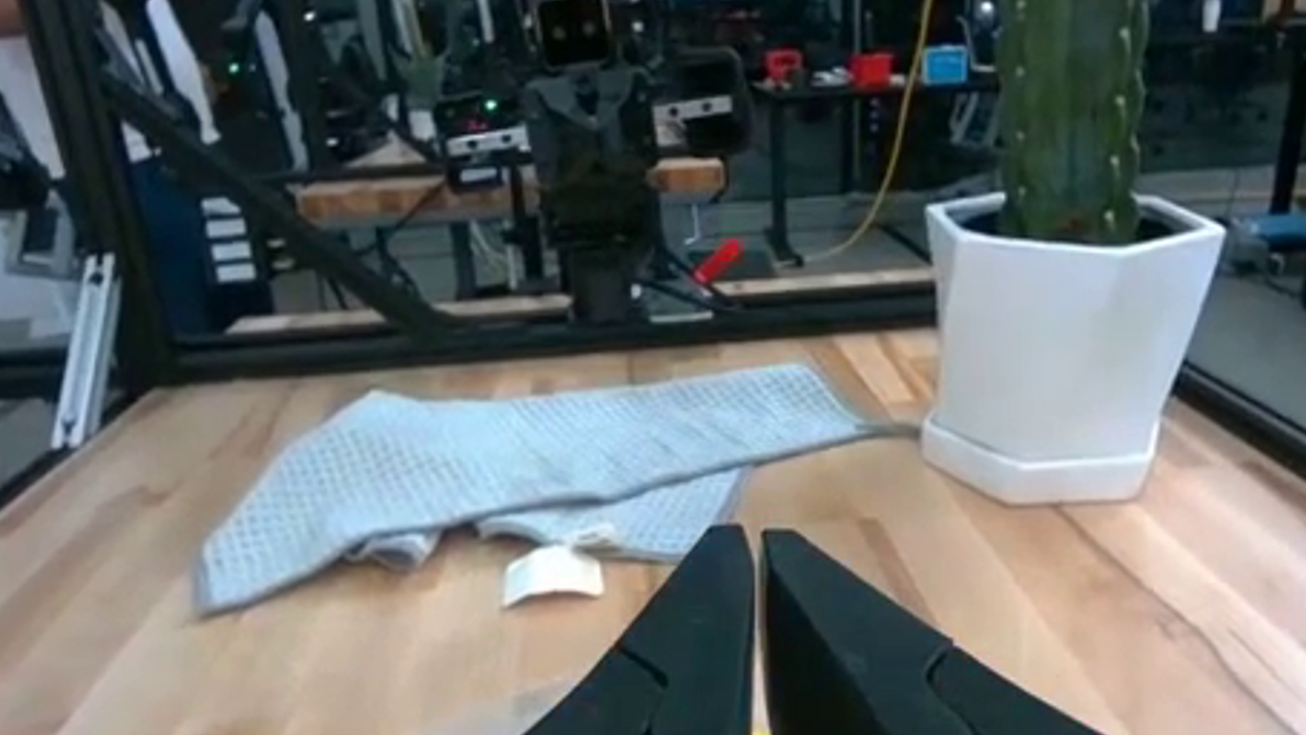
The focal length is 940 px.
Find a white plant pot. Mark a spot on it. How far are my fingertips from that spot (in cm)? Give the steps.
Where the fingertips would meet: pixel (778, 567), depth ≈ 10.9 cm
White plant pot: pixel (1066, 314), depth ≈ 44.1 cm
Ahead = object depth - fingertip depth = 44.1 - 10.9 = 33.2 cm
Right of the fingertips ≈ 16.8 cm
Down from the fingertips ≈ -6.2 cm
Straight-line distance = sqrt(ahead^2 + right^2 + down^2) = sqrt(33.2^2 + 16.8^2 + (-6.2)^2) = 37.7 cm
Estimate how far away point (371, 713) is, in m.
0.36
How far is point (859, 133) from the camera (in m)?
4.65
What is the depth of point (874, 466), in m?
0.54
